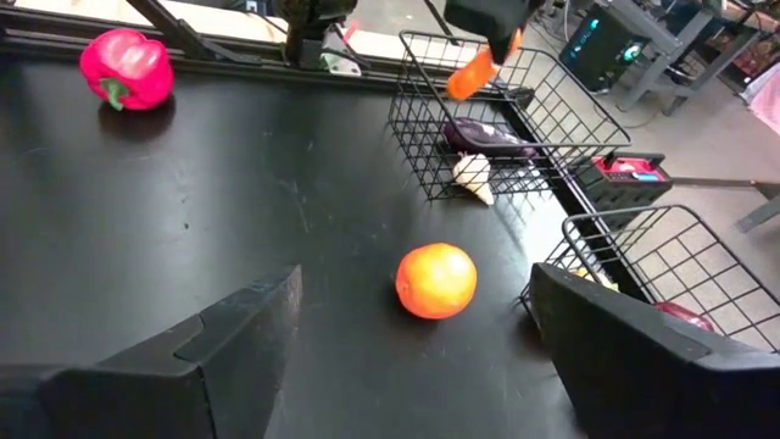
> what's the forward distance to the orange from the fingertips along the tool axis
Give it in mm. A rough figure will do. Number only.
224
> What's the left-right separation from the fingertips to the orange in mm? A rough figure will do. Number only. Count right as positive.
33
